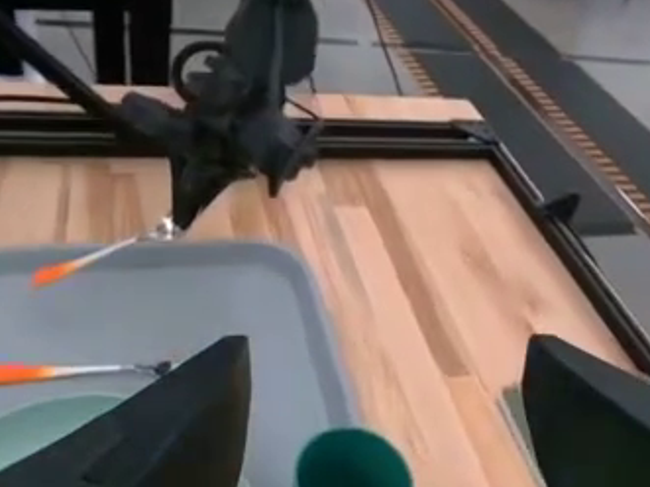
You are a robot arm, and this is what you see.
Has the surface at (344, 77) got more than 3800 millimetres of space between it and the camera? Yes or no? No.
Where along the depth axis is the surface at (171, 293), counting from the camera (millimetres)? 659
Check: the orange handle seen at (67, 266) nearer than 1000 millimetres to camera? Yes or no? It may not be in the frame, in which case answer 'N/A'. Yes.
